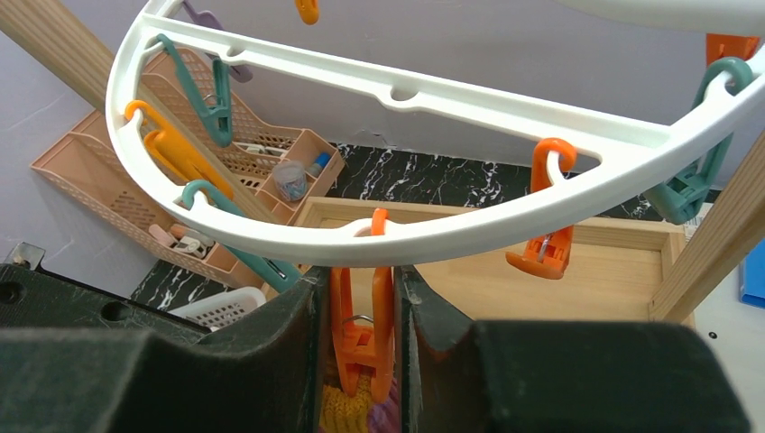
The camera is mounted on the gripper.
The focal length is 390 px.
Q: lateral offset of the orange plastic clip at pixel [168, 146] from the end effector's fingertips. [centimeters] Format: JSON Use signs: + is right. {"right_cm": -9.8}
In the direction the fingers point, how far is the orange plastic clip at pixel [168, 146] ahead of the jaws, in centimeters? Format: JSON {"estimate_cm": 7.1}
